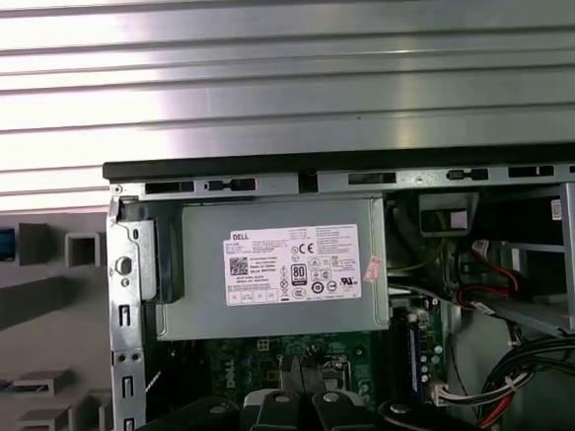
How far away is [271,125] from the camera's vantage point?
0.38 meters

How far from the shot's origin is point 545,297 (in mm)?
291

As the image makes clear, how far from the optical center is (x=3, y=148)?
1.211ft

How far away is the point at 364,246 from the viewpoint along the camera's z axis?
8.84 inches

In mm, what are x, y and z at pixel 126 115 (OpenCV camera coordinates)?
(-157, -97, 376)

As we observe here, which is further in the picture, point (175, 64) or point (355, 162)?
point (175, 64)

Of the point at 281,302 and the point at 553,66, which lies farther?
the point at 553,66

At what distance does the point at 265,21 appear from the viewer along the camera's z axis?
1.263ft

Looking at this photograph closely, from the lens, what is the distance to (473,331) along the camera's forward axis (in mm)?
376

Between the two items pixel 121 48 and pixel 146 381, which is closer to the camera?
pixel 146 381

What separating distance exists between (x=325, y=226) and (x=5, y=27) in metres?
0.39

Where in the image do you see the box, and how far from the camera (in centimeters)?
[276,274], 22.1 centimeters

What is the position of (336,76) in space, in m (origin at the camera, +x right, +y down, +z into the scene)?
(0.049, -0.138, 0.388)

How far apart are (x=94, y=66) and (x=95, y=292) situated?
0.721 ft

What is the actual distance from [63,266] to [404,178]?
320mm

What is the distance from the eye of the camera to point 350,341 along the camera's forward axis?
0.36 meters

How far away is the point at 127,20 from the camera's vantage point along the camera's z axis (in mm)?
378

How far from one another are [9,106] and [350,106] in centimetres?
33.5
